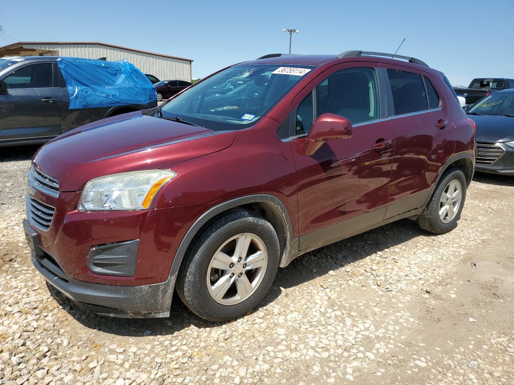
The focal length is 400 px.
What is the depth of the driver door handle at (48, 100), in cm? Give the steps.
Opposite edges: (41, 100), (57, 100)
Actual span ≈ 29.7 cm
Apparent span = 57 - 41 = 16 px
Distance = focal length · actual span / apparent span = 400 · 29.7 / 16 = 742.5 cm
